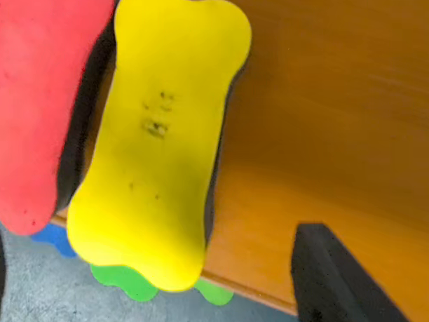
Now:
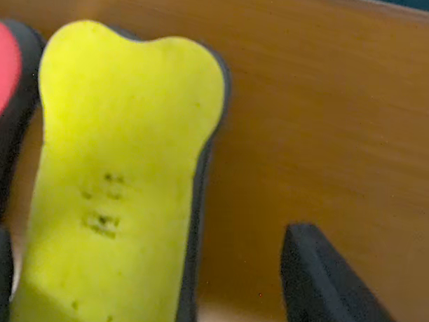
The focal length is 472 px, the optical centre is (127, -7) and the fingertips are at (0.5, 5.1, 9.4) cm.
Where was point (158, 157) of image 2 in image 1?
[200, 81]
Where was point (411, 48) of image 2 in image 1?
[403, 0]
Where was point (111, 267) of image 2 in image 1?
[161, 159]
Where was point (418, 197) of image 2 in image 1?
[405, 111]
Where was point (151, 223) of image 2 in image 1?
[192, 129]
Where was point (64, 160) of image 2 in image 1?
[130, 81]
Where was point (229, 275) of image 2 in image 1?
[250, 168]
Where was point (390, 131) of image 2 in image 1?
[383, 62]
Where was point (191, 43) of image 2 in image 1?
[227, 3]
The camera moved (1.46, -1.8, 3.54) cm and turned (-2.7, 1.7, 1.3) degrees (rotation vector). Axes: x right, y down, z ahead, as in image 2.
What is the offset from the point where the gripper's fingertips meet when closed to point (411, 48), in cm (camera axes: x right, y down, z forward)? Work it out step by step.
Match in image 1: (403, 0)
Lens distortion: small
Without the rotation = (403, 0) rotated by (2.7, -1.7, -1.3) degrees = (385, -28)
Shift in y = -28 - 48 = -76 px
Pixels from centre = -28 - (-7) = -21 px
Depth = (focal length · move down - pixels from centre · move ahead) / shift = (472 · (-1.8) - (-21) · 3.54) / (-76) = (-849.6 - (-74.34)) / (-76) = -775.26 / (-76) = 10.2 cm
Right of the camera = (x - centre x) · depth / focal length = (411 - 127) · 10.2 / 472 = 6.1 cm
Down from the camera = (y - centre y) · depth / focal length = (48 - (-7)) · 10.2 / 472 = 1.2 cm
From the fingertips = (right, down, depth) - fingertips = (6.1, 1.2, 10.2) - (0.5, 5.1, 9.4) = (5.6, -3.9, 0.8) cm
If I closed now, would that point be between the fingertips? no
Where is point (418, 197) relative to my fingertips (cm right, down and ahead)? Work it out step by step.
Match in image 1: (405, 111)
Lens distortion: small
Without the rotation = (405, 111) rotated by (2.7, -1.7, -1.3) degrees = (386, 80)
Shift in y = 80 - 197 = -117 px
Pixels from centre = 80 - (-7) = 87 px
Depth = (focal length · move down - pixels from centre · move ahead) / shift = (472 · (-1.8) - 87 · 3.54) / (-117) = (-849.6 - 307.98) / (-117) = -1157.58 / (-117) = 9.9 cm
Right of the camera ≈ 6.1 cm
Down from the camera ≈ 4.0 cm
From the fingertips = (right, down, depth) - fingertips = (6.1, 4.0, 9.9) - (0.5, 5.1, 9.4) = (5.6, -1.1, 0.5) cm
If I closed now, would that point be between the fingertips? no
